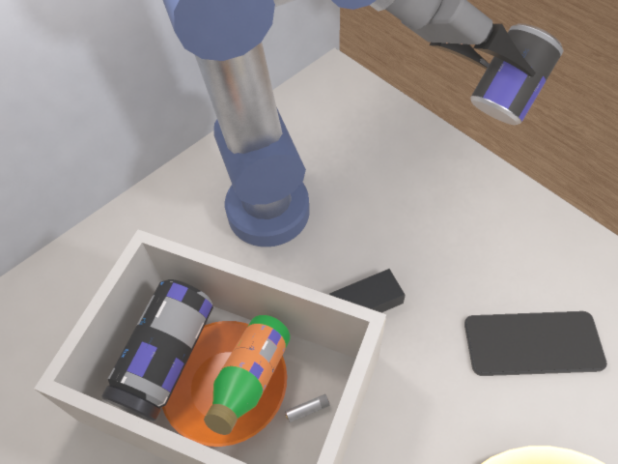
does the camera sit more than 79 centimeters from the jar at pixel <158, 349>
no

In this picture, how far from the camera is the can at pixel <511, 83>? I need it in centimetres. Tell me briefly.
Roughly 74.0 centimeters from the viewpoint.

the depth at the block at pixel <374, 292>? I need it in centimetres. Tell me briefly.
73.1 centimeters.

